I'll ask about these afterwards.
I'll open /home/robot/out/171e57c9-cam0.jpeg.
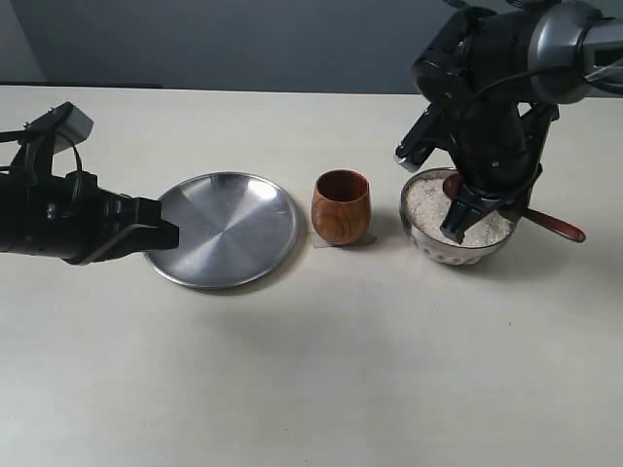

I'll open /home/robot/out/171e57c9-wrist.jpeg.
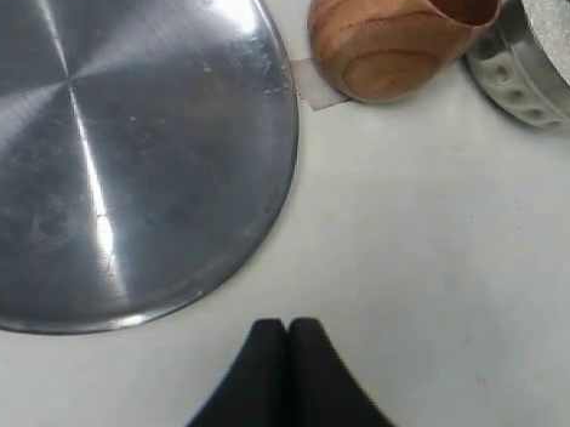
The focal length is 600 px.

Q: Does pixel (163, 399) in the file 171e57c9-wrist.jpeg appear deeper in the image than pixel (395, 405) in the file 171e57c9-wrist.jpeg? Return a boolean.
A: false
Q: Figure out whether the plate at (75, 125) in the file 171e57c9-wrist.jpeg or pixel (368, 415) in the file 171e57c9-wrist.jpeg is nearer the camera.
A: pixel (368, 415) in the file 171e57c9-wrist.jpeg
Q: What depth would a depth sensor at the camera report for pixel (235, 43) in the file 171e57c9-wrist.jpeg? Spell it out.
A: two hundred seventy-six millimetres
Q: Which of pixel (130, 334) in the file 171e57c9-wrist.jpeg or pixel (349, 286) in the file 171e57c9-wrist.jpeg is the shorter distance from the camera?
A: pixel (130, 334) in the file 171e57c9-wrist.jpeg
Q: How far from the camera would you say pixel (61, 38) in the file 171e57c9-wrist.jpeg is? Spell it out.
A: two hundred thirty-eight millimetres
